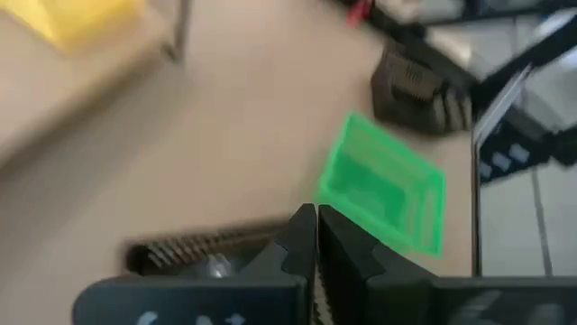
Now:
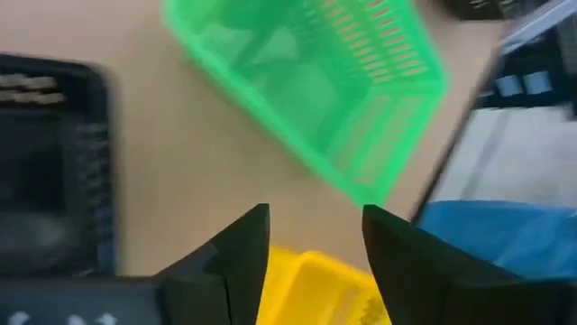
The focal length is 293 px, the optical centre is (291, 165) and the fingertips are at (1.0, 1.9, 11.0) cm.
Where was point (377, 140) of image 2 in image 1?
[423, 217]
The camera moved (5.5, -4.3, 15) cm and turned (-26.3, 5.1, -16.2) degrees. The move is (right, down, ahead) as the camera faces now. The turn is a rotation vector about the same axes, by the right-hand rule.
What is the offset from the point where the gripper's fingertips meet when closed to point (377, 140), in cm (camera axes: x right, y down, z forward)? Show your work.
In image 1: (423, 217)
Lens distortion: small, but the parallax is too slight for a reliable depth
Estimated depth ≈ 20.8 cm
Right of the camera = (x - centre x) * depth / focal length = (377 - 291) * 20.8 / 293 = 6.1 cm
Down from the camera = (y - centre y) * depth / focal length = (140 - 165) * 20.8 / 293 = -1.8 cm
Offset = (right, down, depth) - fingertips = (6.1, -1.8, 20.8) - (1.0, 1.9, 11.0) = (5.1, -3.7, 9.8) cm
If I closed now, would that point be between the fingertips? no
